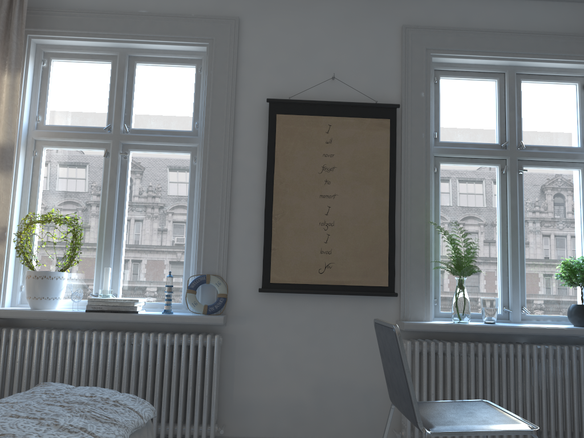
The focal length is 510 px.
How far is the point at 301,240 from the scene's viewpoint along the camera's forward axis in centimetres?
290

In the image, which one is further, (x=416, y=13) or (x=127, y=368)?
(x=416, y=13)

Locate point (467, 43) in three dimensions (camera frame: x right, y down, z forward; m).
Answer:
(1.07, -1.13, 3.09)

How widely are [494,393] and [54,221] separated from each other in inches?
103

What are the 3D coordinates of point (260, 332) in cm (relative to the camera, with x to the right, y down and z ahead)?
(-18, 59, 287)

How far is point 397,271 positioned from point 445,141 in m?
0.90

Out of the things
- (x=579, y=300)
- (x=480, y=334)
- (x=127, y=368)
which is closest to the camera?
(x=127, y=368)

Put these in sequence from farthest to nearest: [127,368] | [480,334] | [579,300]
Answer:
1. [579,300]
2. [480,334]
3. [127,368]

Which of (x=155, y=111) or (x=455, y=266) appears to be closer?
(x=455, y=266)

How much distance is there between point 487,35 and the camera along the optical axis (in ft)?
10.2

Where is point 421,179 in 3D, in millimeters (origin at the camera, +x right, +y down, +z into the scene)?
(761, -285, 2979)

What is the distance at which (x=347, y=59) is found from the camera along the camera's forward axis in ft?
10.1

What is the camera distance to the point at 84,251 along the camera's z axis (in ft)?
9.88

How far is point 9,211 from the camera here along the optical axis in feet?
9.47

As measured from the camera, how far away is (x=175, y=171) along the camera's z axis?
3085 millimetres

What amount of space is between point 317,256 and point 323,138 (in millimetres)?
693

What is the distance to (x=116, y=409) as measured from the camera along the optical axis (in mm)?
1360

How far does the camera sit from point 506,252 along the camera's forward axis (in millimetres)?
3064

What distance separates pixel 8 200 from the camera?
2.70 meters

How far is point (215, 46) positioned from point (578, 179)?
238 cm

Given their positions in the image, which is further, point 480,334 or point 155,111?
point 155,111

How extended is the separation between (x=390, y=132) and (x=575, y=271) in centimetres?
132

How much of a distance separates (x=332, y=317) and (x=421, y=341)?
506 mm
